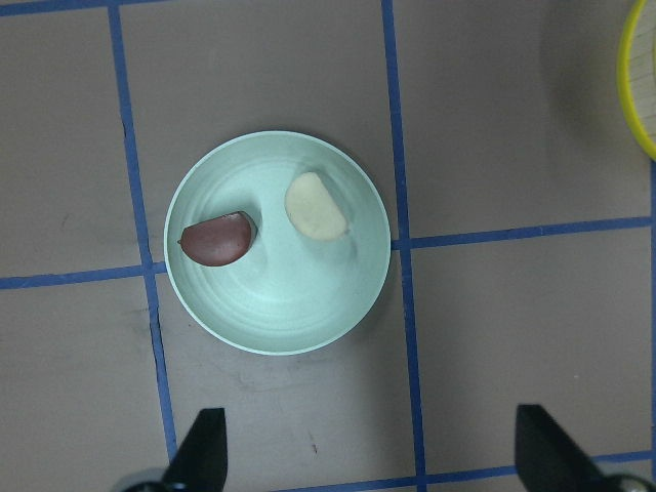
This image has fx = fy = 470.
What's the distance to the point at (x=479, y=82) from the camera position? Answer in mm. Around 436 millimetres.
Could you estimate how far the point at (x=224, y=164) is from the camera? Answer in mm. Close to 428 millimetres.
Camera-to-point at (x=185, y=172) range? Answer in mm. The camera is 439 millimetres from the point at (x=185, y=172).
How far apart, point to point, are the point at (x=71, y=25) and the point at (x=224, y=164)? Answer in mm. Close to 184 millimetres.
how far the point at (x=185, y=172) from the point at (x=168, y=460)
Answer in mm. About 283 millimetres apart.
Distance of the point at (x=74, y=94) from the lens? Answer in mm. 427 millimetres from the camera.
